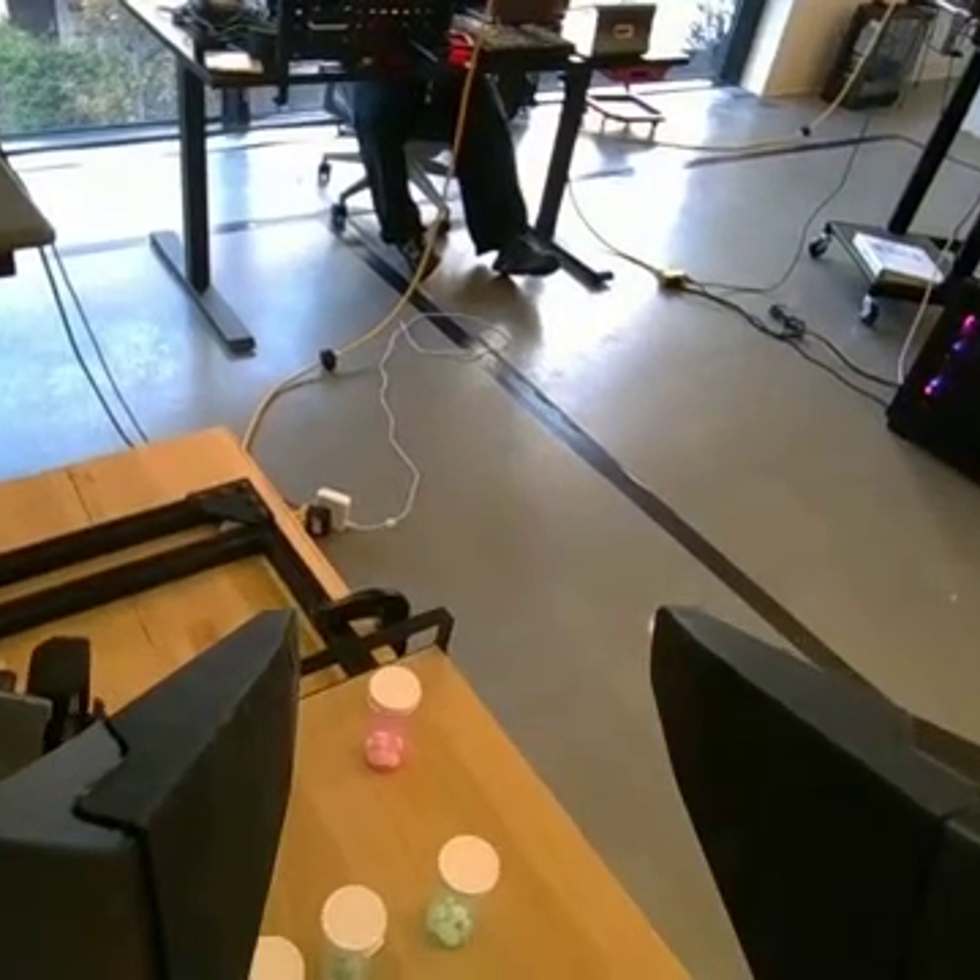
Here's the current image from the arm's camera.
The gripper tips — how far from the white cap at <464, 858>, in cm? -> 30.4 centimeters.
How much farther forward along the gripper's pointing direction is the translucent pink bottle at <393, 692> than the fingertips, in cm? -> 28.3 centimeters.
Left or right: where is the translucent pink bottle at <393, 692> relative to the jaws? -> Left.
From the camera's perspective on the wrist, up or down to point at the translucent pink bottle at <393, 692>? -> Down.
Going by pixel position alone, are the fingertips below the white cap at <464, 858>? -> No.
